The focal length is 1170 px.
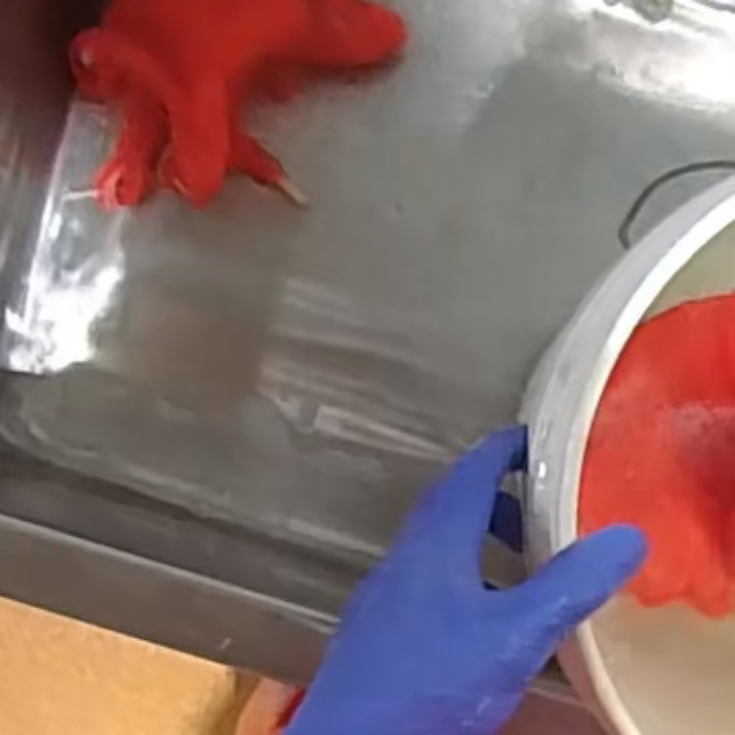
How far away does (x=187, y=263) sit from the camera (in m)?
0.76

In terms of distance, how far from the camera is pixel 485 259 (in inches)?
30.02

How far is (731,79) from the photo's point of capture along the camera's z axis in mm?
756

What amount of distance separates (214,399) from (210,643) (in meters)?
0.23

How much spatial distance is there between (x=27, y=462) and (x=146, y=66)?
25.3cm

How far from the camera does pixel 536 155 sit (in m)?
0.76

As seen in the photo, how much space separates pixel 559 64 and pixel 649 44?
0.198 ft

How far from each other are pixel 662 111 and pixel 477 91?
12.1cm

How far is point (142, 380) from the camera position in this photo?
767 mm

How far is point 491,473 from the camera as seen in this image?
0.46m

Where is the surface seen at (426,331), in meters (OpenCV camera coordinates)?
(0.038, -0.023, 0.757)

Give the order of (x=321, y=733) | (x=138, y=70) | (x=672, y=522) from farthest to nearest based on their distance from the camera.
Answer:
(x=138, y=70)
(x=672, y=522)
(x=321, y=733)

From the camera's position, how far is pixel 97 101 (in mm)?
745

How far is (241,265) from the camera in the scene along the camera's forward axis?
76.2 cm

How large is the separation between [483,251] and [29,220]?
28.5 cm

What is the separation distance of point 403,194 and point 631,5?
0.19 m

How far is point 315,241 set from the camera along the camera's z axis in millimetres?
756

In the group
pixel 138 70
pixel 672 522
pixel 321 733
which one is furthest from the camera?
pixel 138 70

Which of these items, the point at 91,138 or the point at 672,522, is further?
the point at 91,138

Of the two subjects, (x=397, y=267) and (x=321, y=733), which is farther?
(x=397, y=267)

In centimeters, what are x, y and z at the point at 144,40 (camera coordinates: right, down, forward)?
(-12.5, -18.4, 68.7)

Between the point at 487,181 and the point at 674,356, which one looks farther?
the point at 487,181

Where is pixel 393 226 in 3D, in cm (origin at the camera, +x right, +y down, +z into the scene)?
(1.7, -8.8, 74.8)
